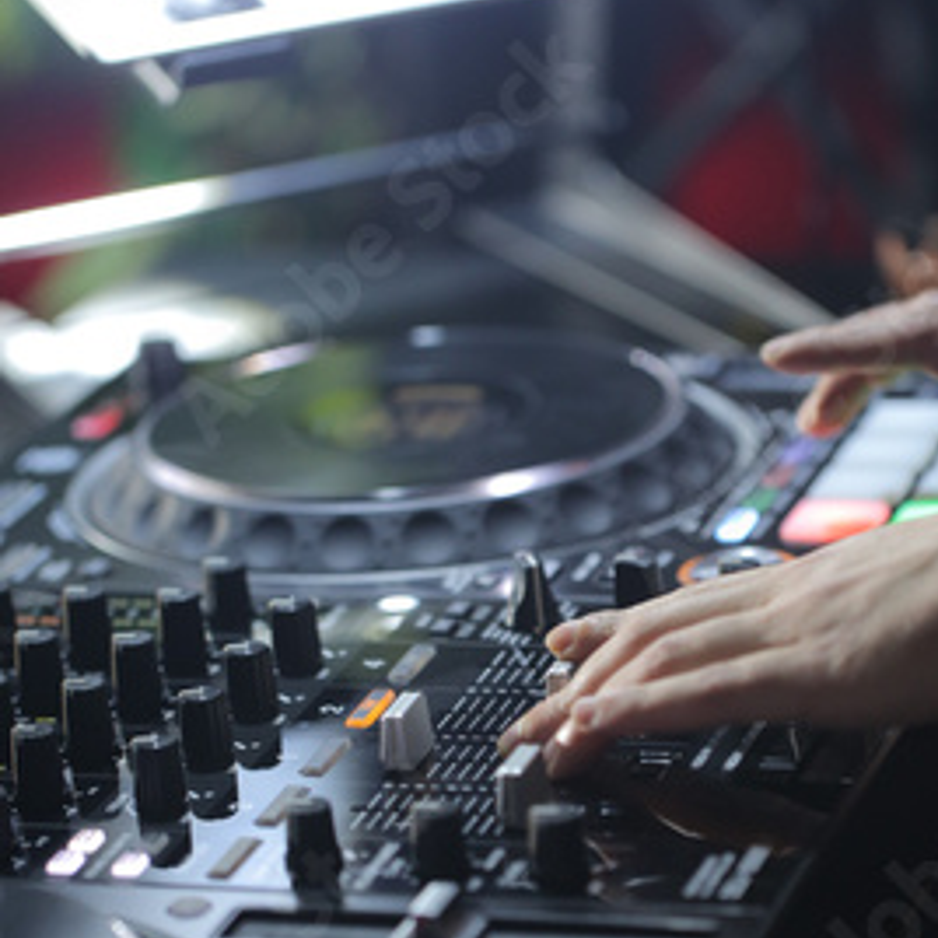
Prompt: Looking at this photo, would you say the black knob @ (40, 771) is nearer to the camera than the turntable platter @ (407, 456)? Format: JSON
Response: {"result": true}

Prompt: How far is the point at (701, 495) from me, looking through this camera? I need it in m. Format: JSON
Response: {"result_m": 1.034}

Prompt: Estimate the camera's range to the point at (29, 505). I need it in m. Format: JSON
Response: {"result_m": 1.065}

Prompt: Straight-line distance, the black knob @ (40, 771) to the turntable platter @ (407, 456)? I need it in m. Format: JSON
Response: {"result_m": 0.224}

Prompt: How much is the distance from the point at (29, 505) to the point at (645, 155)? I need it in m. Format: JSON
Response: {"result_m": 0.477}

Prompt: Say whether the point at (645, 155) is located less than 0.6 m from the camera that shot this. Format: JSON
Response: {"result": false}

